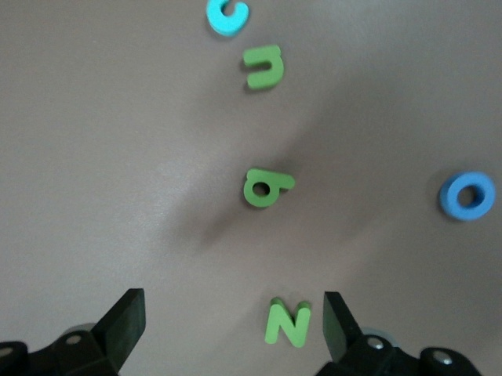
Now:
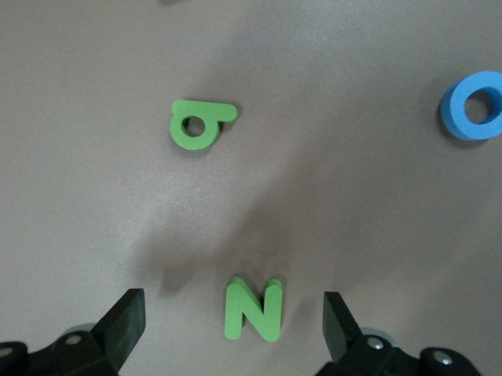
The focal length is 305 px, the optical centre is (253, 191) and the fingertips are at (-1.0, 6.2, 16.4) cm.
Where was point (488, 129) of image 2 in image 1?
[471, 213]
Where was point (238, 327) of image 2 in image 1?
[275, 335]
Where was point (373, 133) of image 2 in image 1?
[389, 205]
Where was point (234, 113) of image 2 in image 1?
[292, 183]
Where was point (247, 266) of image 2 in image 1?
[285, 292]
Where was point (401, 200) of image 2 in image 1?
[404, 253]
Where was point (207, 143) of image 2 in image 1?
[269, 203]
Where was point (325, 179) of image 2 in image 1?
[351, 235]
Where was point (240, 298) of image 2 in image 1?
[279, 314]
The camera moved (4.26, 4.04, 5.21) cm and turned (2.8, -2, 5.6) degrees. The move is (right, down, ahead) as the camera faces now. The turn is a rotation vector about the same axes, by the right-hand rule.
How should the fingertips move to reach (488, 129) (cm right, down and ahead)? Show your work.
In image 1: (471, 213)
Lens distortion: small
Corrected for the turn = (471, 213) rotated by (-2.8, 2, -5.6) degrees = (490, 206)
Shift in y = 206 - 129 = 77 px
Pixels from centre = 206 - 191 = 15 px
Depth = (focal length * move down - pixels from centre * move ahead) / shift = (305 * 4.04 - 15 * 5.21) / 77 = (1232.2 - 78.15) / 77 = 1154.05 / 77 = 15.0 cm
Right of the camera = (x - centre x) * depth / focal length = (488 - 253) * 15.0 / 305 = 11.6 cm
Down from the camera = (y - centre y) * depth / focal length = (129 - 191) * 15.0 / 305 = -3.0 cm
From the fingertips = (right, down, depth) - fingertips = (11.6, -3.0, 15.0) - (-1.0, 6.2, 16.4) = (12.6, -9.2, -1.4) cm
Between the fingers? no
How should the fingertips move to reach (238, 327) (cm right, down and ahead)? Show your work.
In image 1: (275, 335)
Lens distortion: small
Corrected for the turn = (275, 335) rotated by (-2.8, 2, -5.6) degrees = (302, 351)
Shift in x = 302 - 238 = 64 px
Pixels from centre = 302 - 253 = 49 px
Depth = (focal length * move right - pixels from centre * move ahead) / shift = (305 * 4.26 - 49 * 5.21) / 64 = (1299.3 - 255.29) / 64 = 1044.01 / 64 = 16.3 cm
Right of the camera = (x - centre x) * depth / focal length = (238 - 253) * 16.3 / 305 = -0.8 cm
Down from the camera = (y - centre y) * depth / focal length = (327 - 191) * 16.3 / 305 = 7.3 cm
From the fingertips = (right, down, depth) - fingertips = (-0.8, 7.3, 16.3) - (-1.0, 6.2, 16.4) = (0.2, 1.1, -0.1) cm
Between the fingers? maybe
